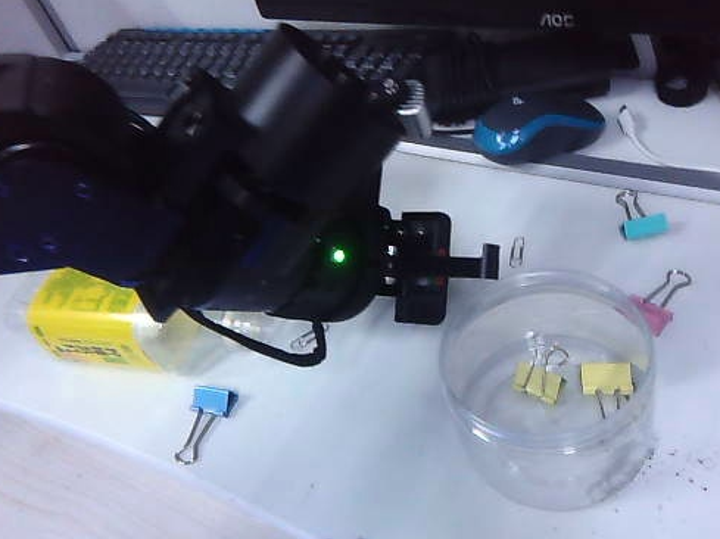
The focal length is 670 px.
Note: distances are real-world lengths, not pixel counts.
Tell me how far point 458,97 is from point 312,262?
0.29 m

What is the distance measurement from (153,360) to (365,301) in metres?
0.17

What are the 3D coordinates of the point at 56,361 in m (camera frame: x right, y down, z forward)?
(-0.211, 0.065, 0.487)

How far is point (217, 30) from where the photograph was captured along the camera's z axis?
2.500 ft

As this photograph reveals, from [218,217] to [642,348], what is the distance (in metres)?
0.20

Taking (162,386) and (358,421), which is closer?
(358,421)

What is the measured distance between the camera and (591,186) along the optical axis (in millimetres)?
462

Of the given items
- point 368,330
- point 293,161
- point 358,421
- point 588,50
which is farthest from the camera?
point 588,50

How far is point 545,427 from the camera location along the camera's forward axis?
0.34 meters

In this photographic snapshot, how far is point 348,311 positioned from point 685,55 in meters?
0.36

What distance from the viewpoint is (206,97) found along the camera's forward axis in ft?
0.77

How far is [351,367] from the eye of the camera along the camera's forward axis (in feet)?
1.35

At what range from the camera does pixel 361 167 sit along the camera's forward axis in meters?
0.25

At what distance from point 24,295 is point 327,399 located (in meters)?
0.21

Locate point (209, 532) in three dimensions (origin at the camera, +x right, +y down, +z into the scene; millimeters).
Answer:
(-95, 166, 429)

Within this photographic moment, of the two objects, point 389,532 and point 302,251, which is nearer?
point 302,251

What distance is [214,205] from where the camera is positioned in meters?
0.25

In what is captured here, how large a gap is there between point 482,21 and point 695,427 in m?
0.31

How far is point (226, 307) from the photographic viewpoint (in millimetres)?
287

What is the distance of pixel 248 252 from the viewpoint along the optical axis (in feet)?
0.84

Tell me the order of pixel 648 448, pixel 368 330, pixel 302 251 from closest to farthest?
pixel 302 251 < pixel 648 448 < pixel 368 330

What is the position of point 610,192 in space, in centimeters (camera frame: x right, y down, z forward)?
(17.2, -5.3, 45.2)

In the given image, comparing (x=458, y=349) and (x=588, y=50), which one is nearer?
(x=458, y=349)
